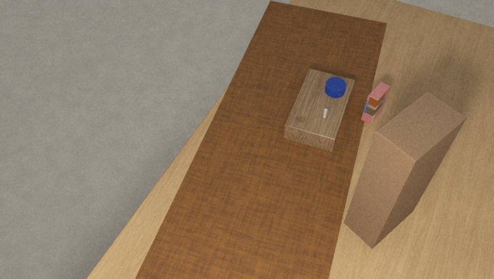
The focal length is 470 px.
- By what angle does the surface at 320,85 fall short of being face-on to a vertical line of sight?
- 0°
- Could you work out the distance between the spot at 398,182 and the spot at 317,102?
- 10 in
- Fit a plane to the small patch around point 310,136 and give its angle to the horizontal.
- 90°
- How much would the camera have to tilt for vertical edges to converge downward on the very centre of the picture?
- 37°
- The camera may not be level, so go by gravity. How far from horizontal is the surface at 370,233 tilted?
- 90°
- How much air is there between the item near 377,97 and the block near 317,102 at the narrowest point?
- 1 in
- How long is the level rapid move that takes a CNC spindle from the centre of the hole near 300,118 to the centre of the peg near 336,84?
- 3 in
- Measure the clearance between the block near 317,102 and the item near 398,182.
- 3 in
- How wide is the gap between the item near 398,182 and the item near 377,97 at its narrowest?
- 4 in
